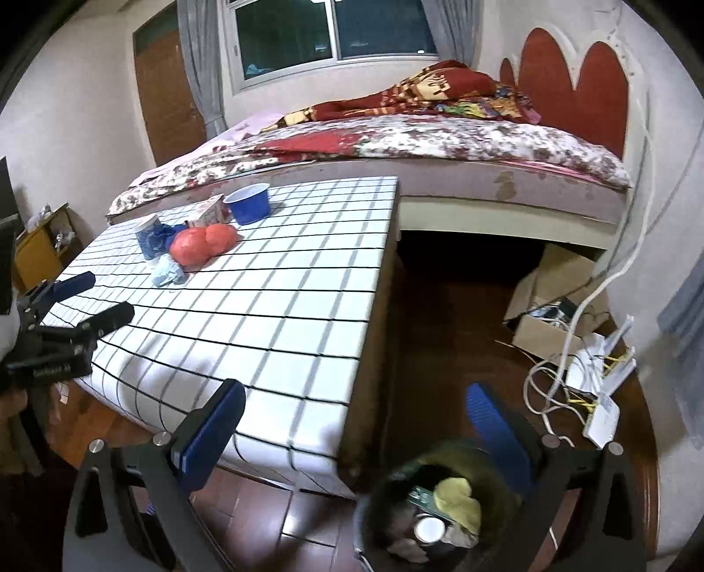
Query: What's the distance to the bed located at (440, 145) from the camera position? (Unit: mm) No need to be exact. Write numbers in words.
Result: Five hundred fifteen millimetres
Query: Is the orange bag located at (198, 244) nearer the camera than the cardboard box located at (550, 308), or is it the reverse?
Result: The orange bag
Query: What's the spatial distance between the bed located at (440, 145) and the orange bag located at (198, 244)? (Unit: mm) No need to be exact. Write numbers in words.
Result: Five hundred twenty-nine millimetres
Query: What's the 3D distance the cardboard box located at (550, 308) to the point at (193, 405)? (Unit: mm) No need to be exact. Write numbers in words.
Result: Nine hundred eighteen millimetres
Query: Checking: how far is the point at (526, 115) from the point at (206, 394)? (Unit: mm) No need to be exact. Write numbers in words.
Result: One thousand five hundred sixteen millimetres
Query: From where this photo was taken, how far away is the point at (339, 155)? (Unit: mm) No need to be exact. Write numbers in words.
Result: Five hundred seventy-four millimetres
Query: What's the distance to the point at (193, 405) from the camera position? (Unit: mm) No need to be exact. Write numbers in words.
Result: One hundred eighty-two millimetres
Query: So how far away from us is the point at (263, 470) in this picture? (Unit: mm) No need to be exact. Write numbers in words.
Result: One hundred eighty-four millimetres
